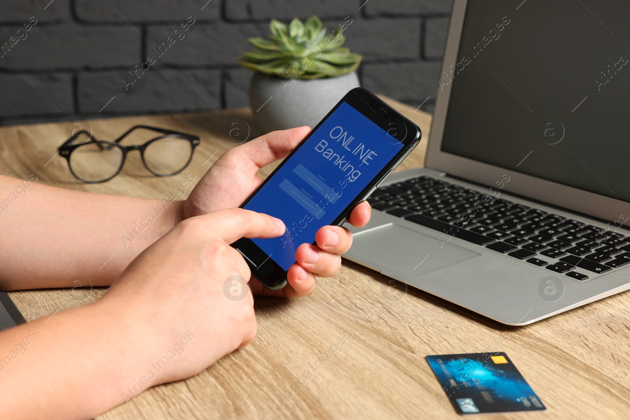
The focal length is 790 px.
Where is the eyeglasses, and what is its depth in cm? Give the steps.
Position in the image: (114, 154)
Edges: (63, 157), (198, 144)
Apparent span = √((198 - 63)² + (157 - 144)²) = 136 px
True span ≈ 13.0 cm
Distance from the camera = focal length · true span / apparent span = 790 · 13.0 / 136 = 75.5 cm
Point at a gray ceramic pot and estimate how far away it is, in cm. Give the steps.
Position in the image: (295, 99)
Edges: (252, 107), (358, 86)
Apparent span = √((358 - 252)² + (107 - 86)²) = 108 px
True span ≈ 10.7 cm
Distance from the camera = focal length · true span / apparent span = 790 · 10.7 / 108 = 78.3 cm
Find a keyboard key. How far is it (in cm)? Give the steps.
Position in the image: (449, 229)
Edges: (407, 216), (492, 241)
Apparent span = √((492 - 407)² + (241 - 216)²) = 89 px
True span ≈ 6.8 cm
Distance from the camera = focal length · true span / apparent span = 790 · 6.8 / 89 = 60.4 cm
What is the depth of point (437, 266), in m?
0.567
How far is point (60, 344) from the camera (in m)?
0.465
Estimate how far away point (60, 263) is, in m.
0.558
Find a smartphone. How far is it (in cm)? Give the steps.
Position in the image: (326, 178)
Edges: (249, 265), (390, 108)
Apparent span = √((390 - 249)² + (265 - 108)²) = 211 px
True span ≈ 14.6 cm
Distance from the camera = focal length · true span / apparent span = 790 · 14.6 / 211 = 54.7 cm
